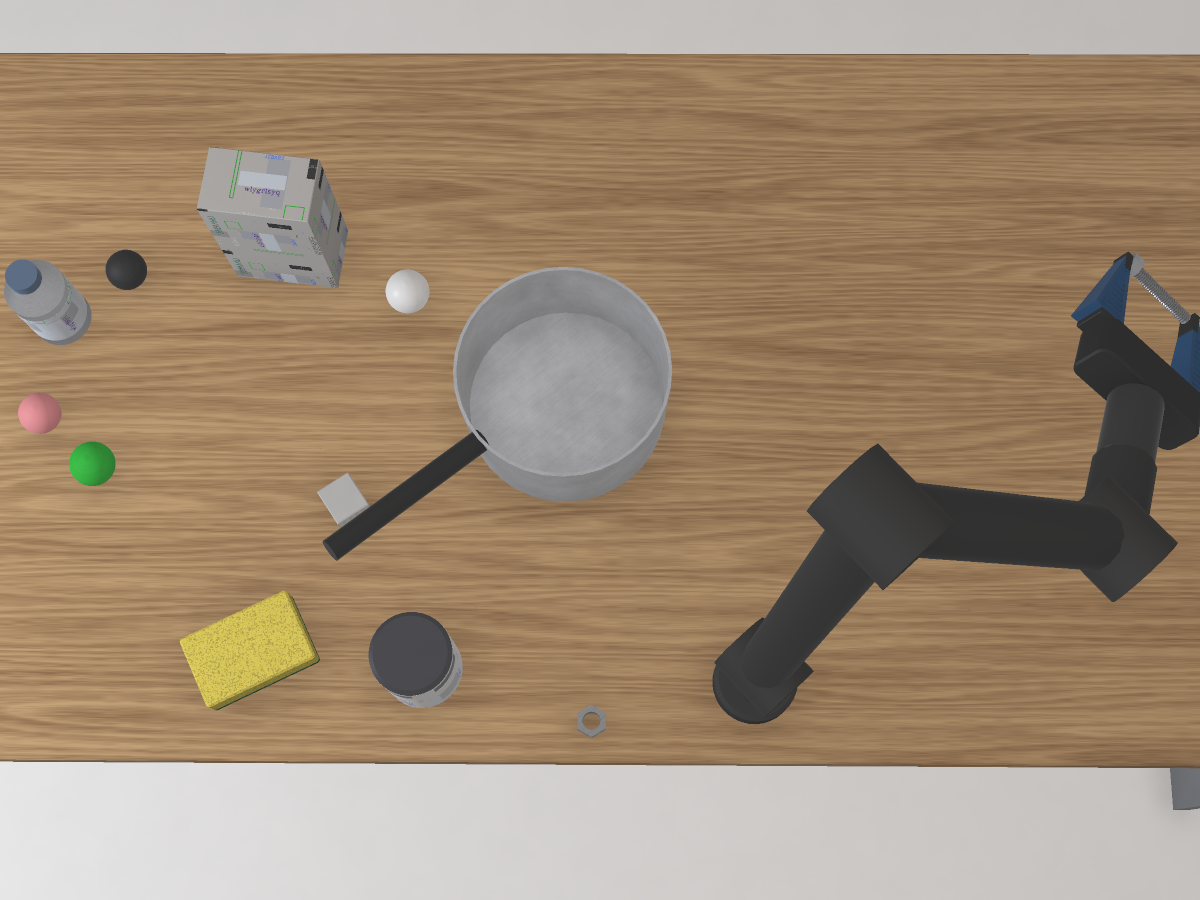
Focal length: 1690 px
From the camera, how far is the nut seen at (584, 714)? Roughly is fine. 5 ft, roughly.
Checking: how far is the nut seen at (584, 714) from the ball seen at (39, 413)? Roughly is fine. It's about 2 ft.
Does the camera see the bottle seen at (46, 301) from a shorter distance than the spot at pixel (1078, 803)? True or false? True
